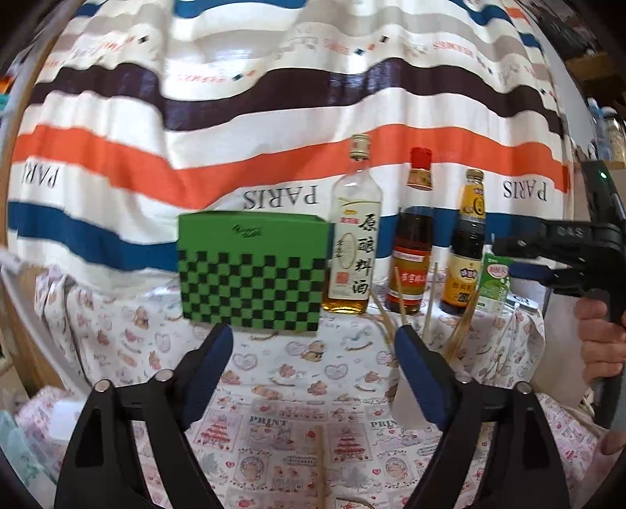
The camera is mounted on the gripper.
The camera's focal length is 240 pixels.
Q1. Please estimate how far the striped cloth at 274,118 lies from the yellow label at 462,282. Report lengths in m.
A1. 0.379 m.

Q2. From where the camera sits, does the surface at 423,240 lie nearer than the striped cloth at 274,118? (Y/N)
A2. N.

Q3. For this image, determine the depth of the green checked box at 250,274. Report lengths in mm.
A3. 263 mm.

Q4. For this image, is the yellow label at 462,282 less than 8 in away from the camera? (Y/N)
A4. N.

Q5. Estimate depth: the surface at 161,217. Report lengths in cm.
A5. 30.0 cm.

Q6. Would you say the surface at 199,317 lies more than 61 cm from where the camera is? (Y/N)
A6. N.

